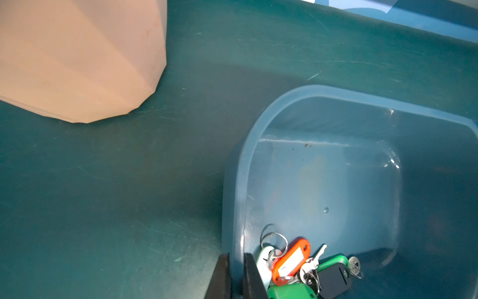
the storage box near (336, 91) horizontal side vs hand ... right
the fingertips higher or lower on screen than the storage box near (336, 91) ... lower
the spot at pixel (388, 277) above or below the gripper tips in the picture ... below
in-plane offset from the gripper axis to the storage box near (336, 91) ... right by 3 in; up by 3 in
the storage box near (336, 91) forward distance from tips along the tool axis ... 2 in
